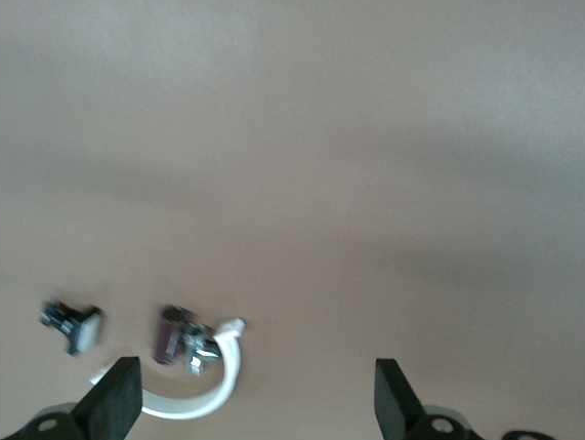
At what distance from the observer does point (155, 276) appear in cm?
43.0

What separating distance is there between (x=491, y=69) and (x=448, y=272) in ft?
0.63

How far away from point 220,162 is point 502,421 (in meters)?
0.44

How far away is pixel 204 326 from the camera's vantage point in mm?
443

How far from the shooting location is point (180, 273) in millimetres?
427

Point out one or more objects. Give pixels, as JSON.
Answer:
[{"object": "band", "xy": [204, 396]}]

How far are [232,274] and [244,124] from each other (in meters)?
0.16

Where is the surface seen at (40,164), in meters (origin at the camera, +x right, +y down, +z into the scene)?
(-0.258, -0.056, 0.398)

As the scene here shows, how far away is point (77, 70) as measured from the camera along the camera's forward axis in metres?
0.37

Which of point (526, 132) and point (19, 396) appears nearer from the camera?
point (526, 132)

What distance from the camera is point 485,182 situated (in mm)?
375

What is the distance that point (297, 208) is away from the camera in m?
0.40

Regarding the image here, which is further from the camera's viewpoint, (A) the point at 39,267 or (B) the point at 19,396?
(B) the point at 19,396

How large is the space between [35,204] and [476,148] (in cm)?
44.6

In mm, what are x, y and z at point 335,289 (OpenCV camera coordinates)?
(45, 74, 421)

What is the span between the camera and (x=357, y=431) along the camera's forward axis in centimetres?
48.0

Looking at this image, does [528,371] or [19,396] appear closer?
[528,371]

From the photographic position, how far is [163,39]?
0.35 meters
